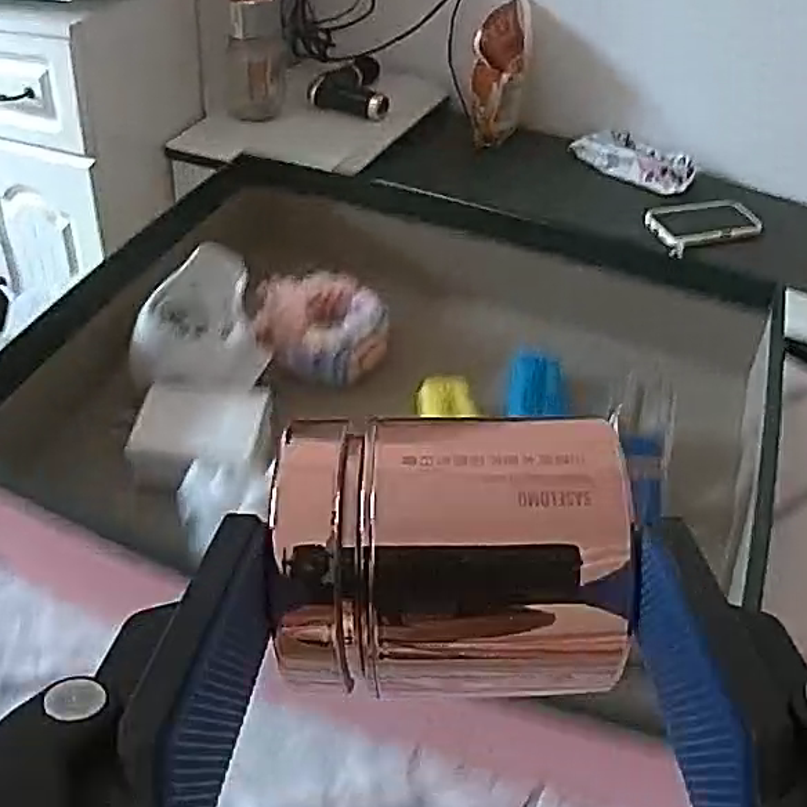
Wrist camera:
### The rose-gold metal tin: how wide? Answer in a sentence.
I'd estimate 0.046 m.

